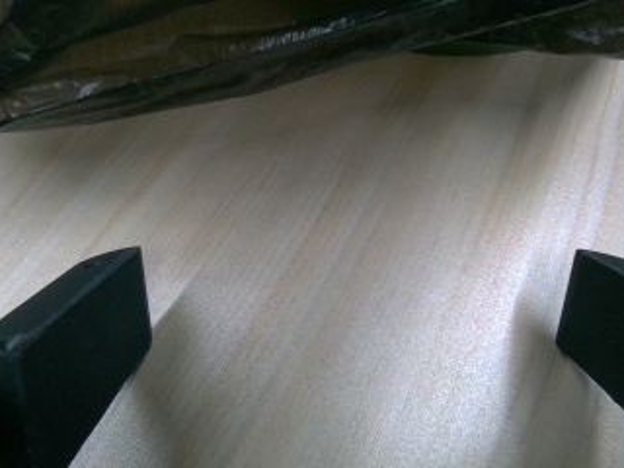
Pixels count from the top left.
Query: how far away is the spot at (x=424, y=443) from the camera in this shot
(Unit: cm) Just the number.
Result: 8.8
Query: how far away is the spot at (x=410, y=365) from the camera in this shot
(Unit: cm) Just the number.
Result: 9.6
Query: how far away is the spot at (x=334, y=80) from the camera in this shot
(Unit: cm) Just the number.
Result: 13.4
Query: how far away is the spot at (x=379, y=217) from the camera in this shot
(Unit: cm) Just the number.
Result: 11.3
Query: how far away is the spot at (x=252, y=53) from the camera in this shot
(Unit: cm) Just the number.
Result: 8.3
